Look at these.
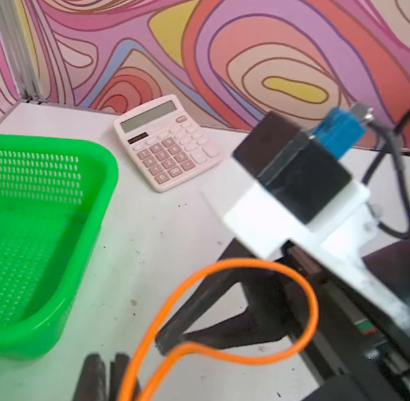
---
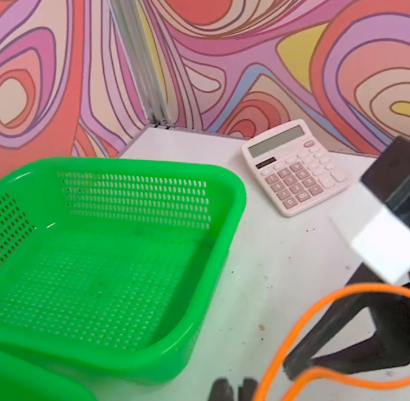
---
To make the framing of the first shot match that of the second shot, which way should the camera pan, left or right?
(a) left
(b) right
a
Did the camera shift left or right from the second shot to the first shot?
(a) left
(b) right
b
